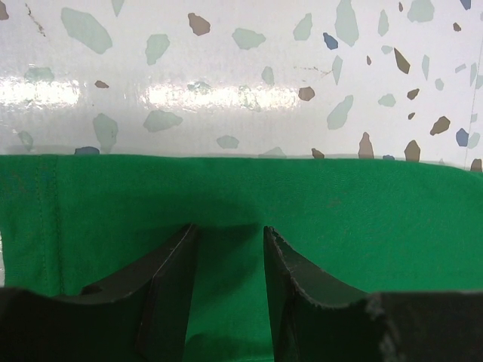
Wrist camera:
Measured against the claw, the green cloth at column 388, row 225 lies right.
